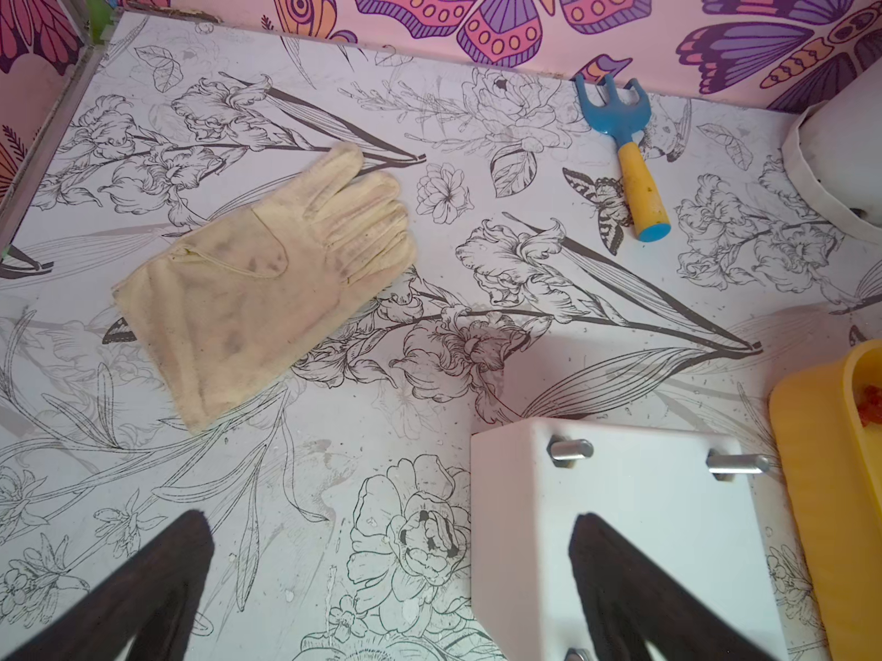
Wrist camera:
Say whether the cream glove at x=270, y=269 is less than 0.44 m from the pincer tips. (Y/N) Y.
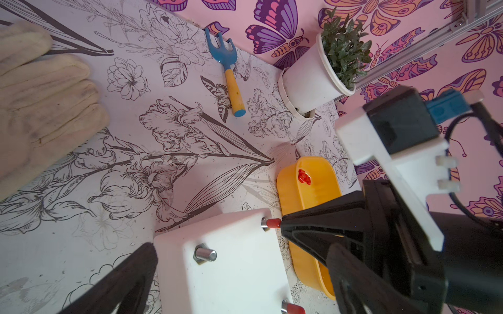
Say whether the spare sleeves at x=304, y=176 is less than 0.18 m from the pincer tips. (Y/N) N.
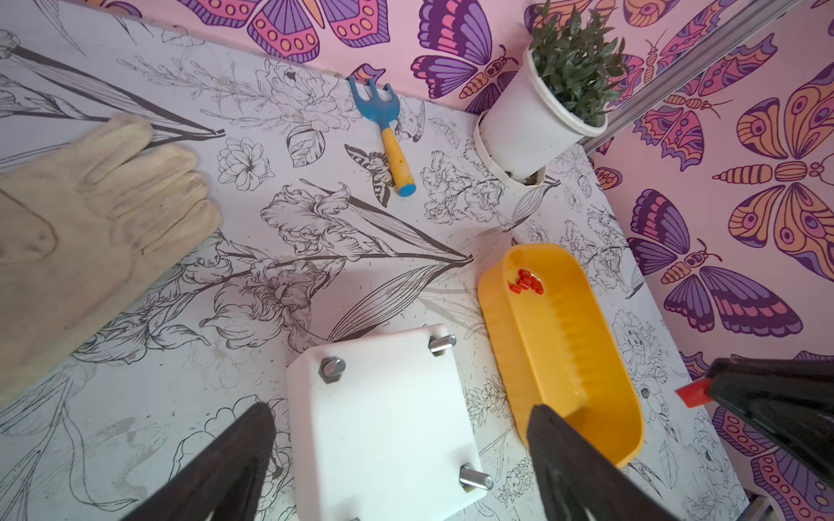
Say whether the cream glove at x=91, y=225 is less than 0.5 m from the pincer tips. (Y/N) Y.
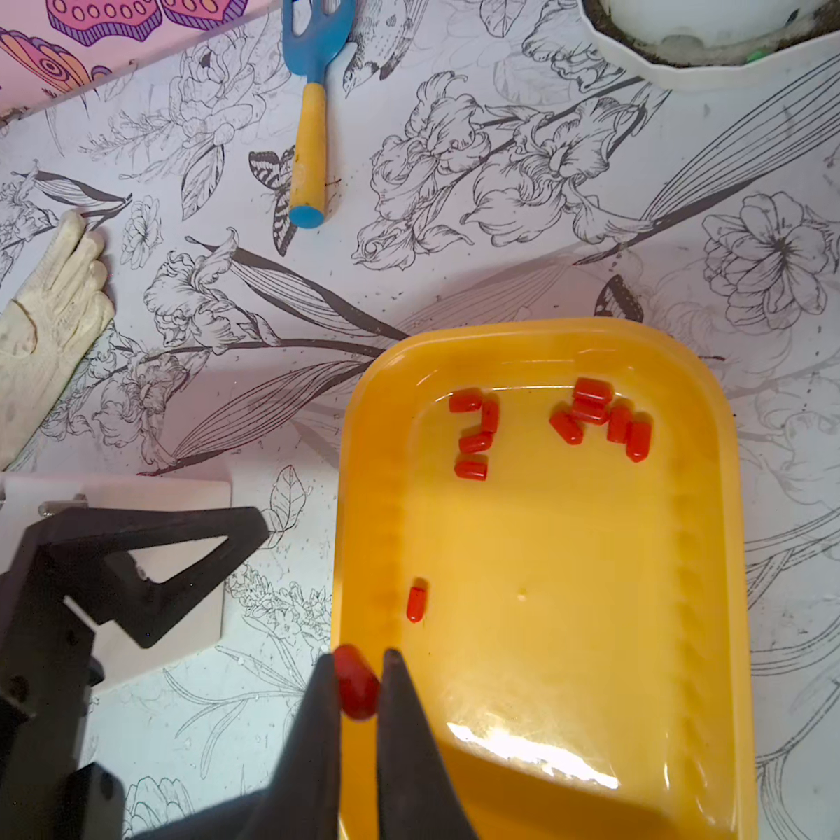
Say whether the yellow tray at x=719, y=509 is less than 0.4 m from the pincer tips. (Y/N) Y.
